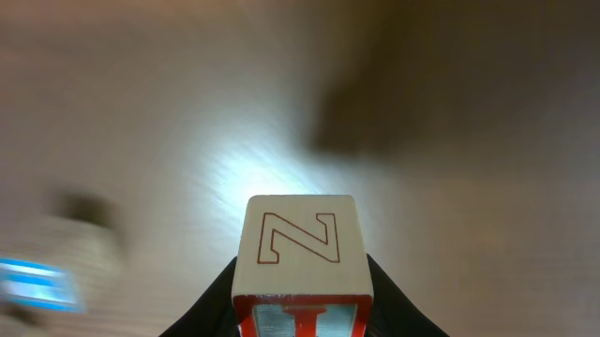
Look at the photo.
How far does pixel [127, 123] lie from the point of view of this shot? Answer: 133 millimetres
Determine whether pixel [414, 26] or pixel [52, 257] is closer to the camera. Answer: Pixel [414, 26]
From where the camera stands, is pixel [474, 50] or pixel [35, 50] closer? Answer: Pixel [474, 50]
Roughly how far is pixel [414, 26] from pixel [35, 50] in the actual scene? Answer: 151 millimetres
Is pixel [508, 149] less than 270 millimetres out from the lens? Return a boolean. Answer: True
